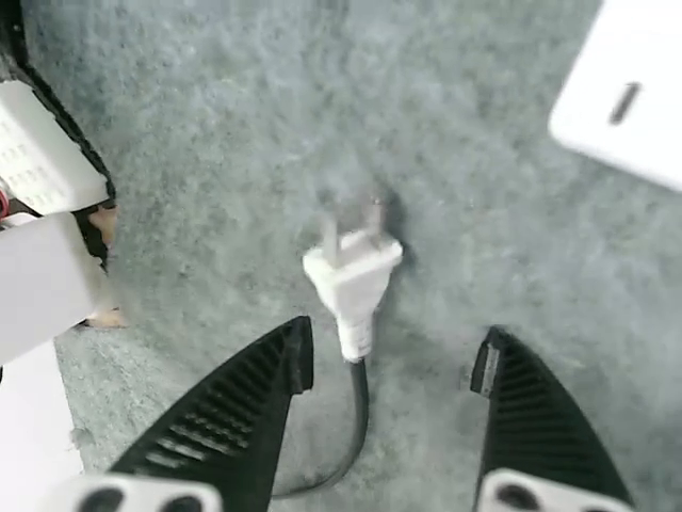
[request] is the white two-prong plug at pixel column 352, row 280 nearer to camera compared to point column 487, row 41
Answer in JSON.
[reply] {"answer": false}
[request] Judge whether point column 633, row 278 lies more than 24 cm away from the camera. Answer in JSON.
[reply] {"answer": false}
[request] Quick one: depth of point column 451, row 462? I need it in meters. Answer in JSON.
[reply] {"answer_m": 0.156}
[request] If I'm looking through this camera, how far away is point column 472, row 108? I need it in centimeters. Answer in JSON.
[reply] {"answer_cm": 10.5}
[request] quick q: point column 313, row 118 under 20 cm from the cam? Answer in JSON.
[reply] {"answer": true}
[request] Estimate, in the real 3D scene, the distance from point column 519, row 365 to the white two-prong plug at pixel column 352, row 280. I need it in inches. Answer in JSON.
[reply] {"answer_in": 1.8}
